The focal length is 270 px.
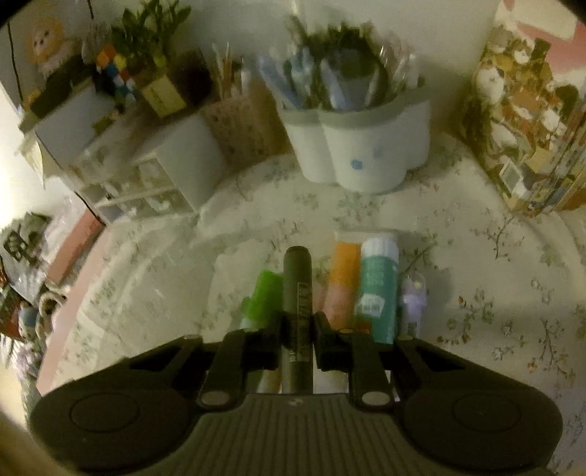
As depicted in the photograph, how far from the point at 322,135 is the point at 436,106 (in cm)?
18.3

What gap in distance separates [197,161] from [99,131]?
0.477 ft

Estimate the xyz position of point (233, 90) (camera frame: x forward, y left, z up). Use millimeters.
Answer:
(269, 71, 189)

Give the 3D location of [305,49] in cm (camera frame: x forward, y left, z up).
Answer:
(17.6, -0.9, 16.6)

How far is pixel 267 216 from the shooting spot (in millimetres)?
278

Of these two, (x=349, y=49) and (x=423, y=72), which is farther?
(x=423, y=72)

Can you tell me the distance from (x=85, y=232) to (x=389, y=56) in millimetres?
686

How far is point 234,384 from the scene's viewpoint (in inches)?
2.44

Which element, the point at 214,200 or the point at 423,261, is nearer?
the point at 423,261

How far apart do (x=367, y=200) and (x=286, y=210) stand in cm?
8.2

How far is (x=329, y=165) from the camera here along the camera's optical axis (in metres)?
0.25

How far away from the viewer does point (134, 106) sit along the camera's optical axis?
0.27m

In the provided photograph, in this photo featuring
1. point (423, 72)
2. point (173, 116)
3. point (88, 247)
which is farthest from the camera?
point (88, 247)

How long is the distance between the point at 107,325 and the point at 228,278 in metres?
0.17

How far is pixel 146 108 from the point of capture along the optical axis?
0.954ft

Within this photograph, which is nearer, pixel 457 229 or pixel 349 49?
pixel 349 49

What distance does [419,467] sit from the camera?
0.03 metres

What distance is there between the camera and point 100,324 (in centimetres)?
26.2

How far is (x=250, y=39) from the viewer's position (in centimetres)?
25.6

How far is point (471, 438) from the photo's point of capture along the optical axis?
3.7 cm

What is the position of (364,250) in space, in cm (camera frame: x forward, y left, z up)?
(19.3, -5.0, 0.3)

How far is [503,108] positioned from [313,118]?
0.19 meters

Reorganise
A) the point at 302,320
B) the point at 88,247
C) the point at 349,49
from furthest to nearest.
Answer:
the point at 88,247, the point at 349,49, the point at 302,320
